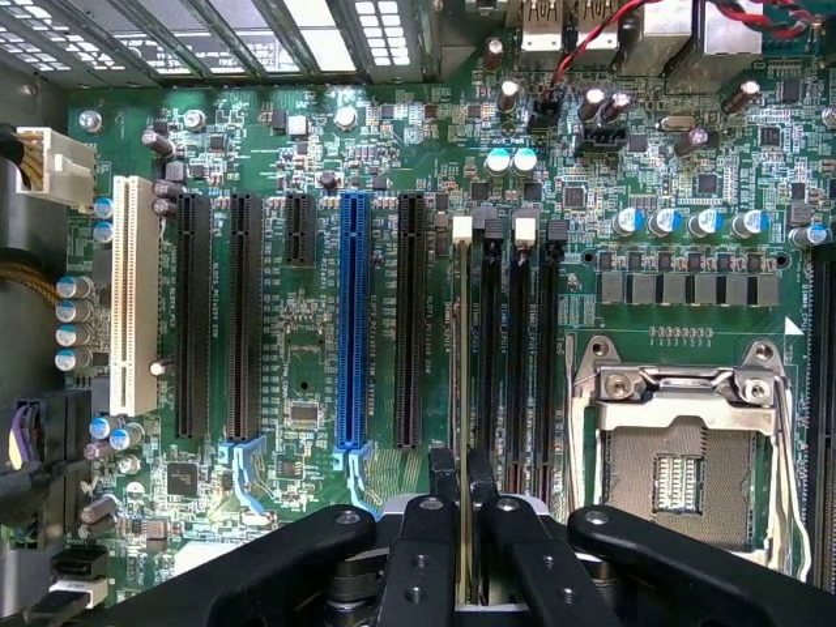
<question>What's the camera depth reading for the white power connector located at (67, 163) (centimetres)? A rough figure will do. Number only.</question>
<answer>18</answer>
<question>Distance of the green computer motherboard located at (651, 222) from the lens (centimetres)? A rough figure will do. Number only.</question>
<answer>18</answer>
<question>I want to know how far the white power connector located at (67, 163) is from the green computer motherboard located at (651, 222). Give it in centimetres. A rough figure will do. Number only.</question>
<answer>21</answer>
